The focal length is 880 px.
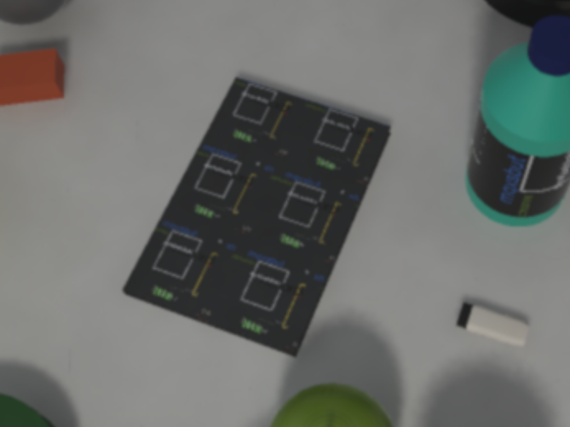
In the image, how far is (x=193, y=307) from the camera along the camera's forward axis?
0.564 meters

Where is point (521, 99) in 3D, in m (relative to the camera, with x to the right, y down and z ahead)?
(0.130, -0.063, 0.472)

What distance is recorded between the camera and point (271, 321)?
21.85 inches

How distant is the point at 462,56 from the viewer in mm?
641

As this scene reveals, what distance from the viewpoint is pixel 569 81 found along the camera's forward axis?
46.1 centimetres

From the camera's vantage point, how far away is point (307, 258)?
571 mm

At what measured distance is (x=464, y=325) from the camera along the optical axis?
0.545 meters

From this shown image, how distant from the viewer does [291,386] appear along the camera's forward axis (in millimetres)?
546

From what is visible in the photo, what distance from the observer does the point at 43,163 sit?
0.632 m

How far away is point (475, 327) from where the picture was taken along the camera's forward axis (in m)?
0.542
